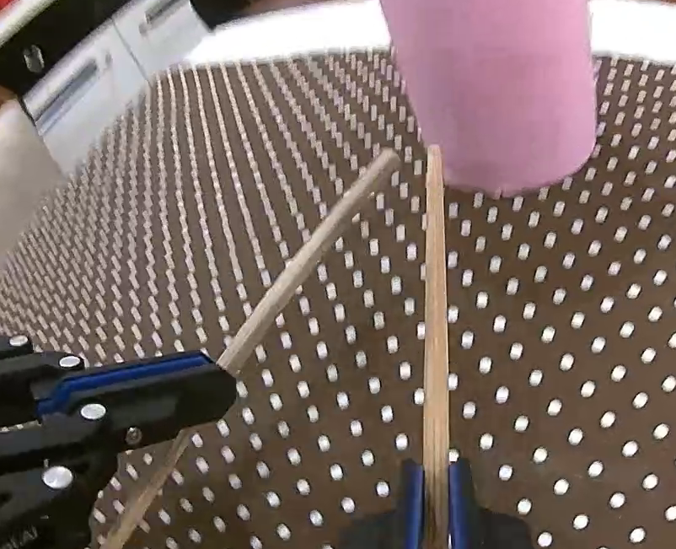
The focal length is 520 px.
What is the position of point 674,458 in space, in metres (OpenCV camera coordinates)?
(0.097, 0.052, 0.122)

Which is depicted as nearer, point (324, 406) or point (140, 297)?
point (324, 406)

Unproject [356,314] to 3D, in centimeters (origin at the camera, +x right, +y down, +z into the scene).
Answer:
(0.7, 1.5, 20.5)

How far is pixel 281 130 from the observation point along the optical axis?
11.66 inches

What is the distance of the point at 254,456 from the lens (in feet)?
0.61

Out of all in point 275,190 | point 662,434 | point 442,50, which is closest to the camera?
point 662,434

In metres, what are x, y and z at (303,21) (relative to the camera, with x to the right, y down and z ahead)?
(-0.035, -0.207, 0.393)

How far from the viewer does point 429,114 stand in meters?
0.20

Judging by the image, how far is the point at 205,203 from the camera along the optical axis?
0.925 ft

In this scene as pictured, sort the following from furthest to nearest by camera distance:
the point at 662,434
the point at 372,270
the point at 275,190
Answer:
the point at 275,190, the point at 372,270, the point at 662,434

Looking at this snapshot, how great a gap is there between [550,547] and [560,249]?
0.11 m

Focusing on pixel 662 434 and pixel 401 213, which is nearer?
pixel 662 434

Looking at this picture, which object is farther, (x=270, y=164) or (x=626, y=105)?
(x=270, y=164)

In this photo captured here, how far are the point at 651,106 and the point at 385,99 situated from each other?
14.0 centimetres

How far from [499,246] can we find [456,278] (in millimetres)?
21

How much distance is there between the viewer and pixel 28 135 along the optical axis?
0.77 metres

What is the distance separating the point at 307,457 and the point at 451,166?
13.0 cm

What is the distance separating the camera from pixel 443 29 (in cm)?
16.0

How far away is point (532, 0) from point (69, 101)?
1.13 m

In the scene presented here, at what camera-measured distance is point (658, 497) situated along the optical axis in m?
0.12

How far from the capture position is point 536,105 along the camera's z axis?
0.18 metres

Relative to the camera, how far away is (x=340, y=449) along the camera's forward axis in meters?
0.17

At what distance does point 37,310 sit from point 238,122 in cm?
17.5
